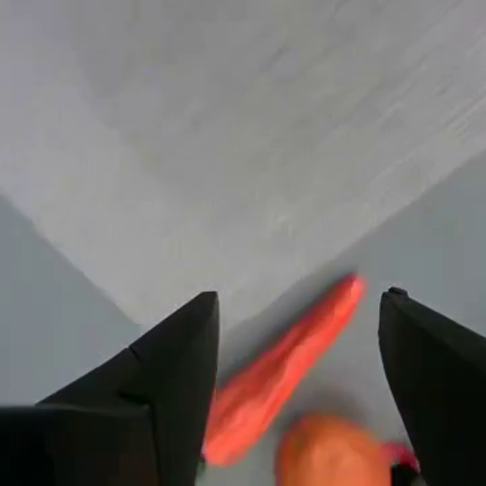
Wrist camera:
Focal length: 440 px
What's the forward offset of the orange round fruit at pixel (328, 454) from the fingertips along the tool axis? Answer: 11.2 cm
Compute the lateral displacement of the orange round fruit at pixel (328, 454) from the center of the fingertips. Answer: right by 2.8 cm
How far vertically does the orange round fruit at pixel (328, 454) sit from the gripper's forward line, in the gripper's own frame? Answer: down by 16.4 cm
